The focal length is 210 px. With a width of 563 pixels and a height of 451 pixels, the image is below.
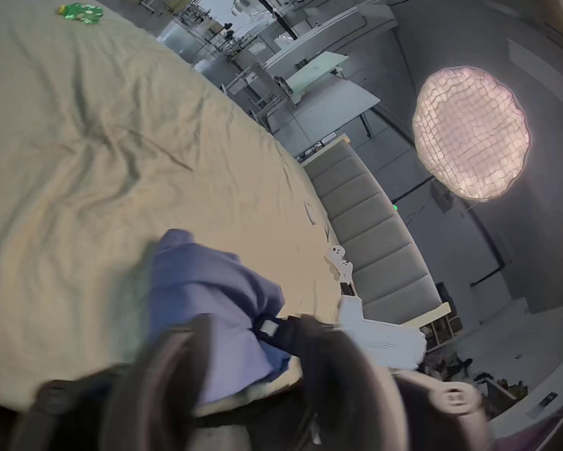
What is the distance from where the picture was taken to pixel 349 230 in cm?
109.9

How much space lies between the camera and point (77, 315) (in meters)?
0.112

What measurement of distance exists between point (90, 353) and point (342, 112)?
3492 mm

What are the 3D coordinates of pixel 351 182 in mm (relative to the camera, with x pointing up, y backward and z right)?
(245, -1188, 406)

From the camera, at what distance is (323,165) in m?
1.346

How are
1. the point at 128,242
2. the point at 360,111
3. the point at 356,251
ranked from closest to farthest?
the point at 128,242 < the point at 356,251 < the point at 360,111

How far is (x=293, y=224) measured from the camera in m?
0.689

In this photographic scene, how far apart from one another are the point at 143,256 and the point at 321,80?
15.394 ft

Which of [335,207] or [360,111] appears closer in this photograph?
[335,207]

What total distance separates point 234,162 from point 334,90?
12.144 feet

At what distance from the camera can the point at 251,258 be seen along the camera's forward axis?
395 mm

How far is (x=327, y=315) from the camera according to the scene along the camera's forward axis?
21.97 inches

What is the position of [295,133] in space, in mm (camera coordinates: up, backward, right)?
(1517, -3342, 258)

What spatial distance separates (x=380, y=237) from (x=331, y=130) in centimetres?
234.2

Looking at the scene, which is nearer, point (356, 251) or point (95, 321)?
point (95, 321)

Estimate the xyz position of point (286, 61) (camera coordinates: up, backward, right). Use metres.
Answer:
(4.400, -4.692, 0.276)

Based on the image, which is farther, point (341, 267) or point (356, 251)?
point (356, 251)

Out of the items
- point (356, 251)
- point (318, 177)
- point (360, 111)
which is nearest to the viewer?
point (356, 251)

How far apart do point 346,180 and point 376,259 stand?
49.3 cm

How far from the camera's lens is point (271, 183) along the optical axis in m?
0.719

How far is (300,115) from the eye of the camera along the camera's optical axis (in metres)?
3.486

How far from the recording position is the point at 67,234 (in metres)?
0.133

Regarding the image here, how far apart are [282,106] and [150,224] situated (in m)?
4.597
